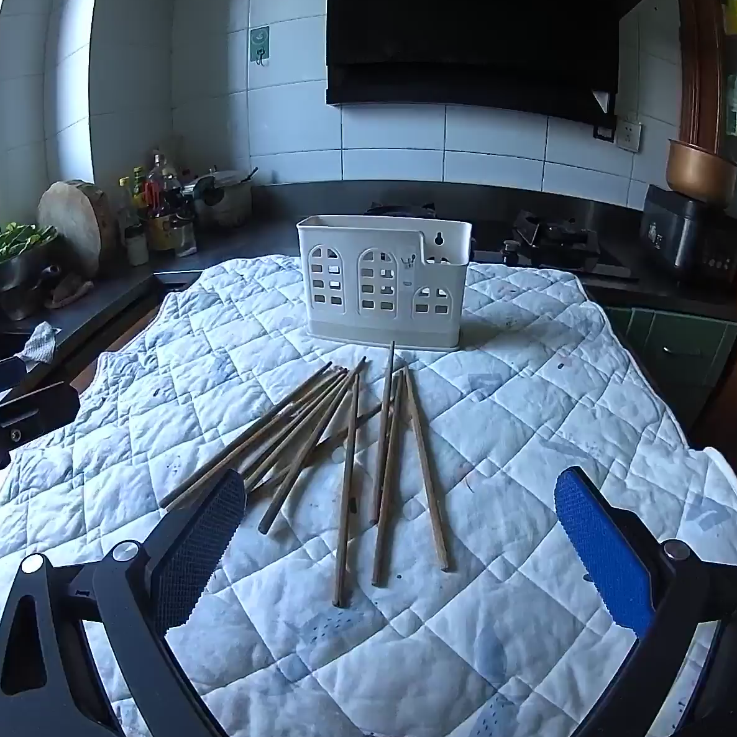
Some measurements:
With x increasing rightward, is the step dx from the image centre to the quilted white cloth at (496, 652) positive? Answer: Yes
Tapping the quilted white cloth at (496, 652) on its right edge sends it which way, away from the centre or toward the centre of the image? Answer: Toward the centre
